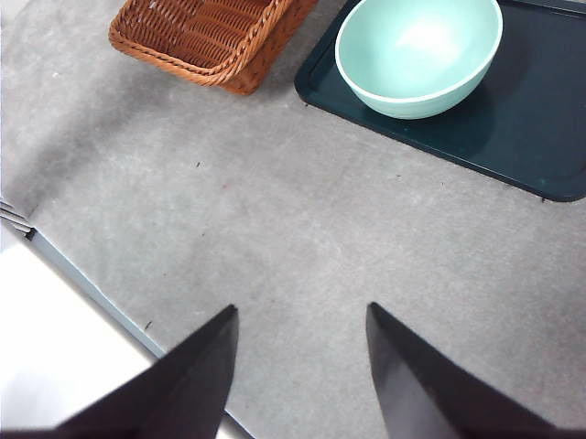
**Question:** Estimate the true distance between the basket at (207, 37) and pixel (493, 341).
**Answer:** 0.41 m.

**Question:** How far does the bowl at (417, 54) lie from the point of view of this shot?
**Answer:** 0.36 m.

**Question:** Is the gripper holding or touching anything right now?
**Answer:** No, the gripper isn't holding or touching anything.

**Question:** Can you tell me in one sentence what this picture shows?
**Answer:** A robot's dark gripper fingers reach over a speckled grey surface with a brown wicker basket and a pale green bowl sitting on a dark tray.

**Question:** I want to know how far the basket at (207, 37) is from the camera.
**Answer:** 0.46 m.

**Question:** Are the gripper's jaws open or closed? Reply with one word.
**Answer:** Open

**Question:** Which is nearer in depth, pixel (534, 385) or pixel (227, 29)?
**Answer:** Pixel (534, 385).

